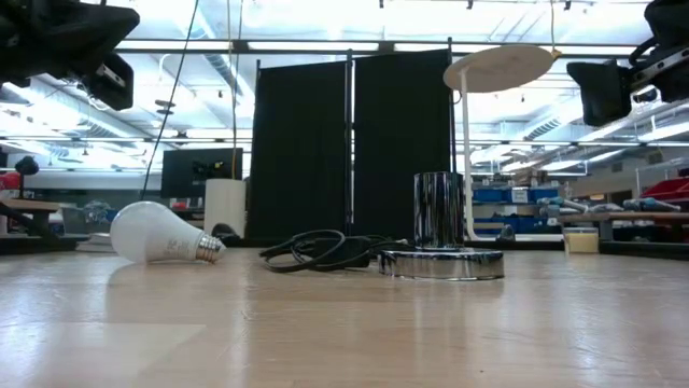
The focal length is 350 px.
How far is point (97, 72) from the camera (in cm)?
36.4
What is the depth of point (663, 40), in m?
0.36
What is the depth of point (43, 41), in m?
0.33
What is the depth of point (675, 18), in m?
0.27
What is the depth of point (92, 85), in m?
0.39
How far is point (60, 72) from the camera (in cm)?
35.6
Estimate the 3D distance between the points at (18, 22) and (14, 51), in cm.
2.8
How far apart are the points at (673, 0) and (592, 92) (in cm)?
10.9
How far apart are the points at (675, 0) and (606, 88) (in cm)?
9.7
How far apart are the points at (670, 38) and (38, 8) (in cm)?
59.6
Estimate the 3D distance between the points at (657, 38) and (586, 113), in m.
0.09
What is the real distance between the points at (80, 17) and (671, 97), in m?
0.57
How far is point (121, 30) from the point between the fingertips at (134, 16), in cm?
1.8
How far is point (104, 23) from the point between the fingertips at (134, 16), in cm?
2.6
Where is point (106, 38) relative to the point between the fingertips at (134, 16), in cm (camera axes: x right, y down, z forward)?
-2.9, 2.0, 0.3
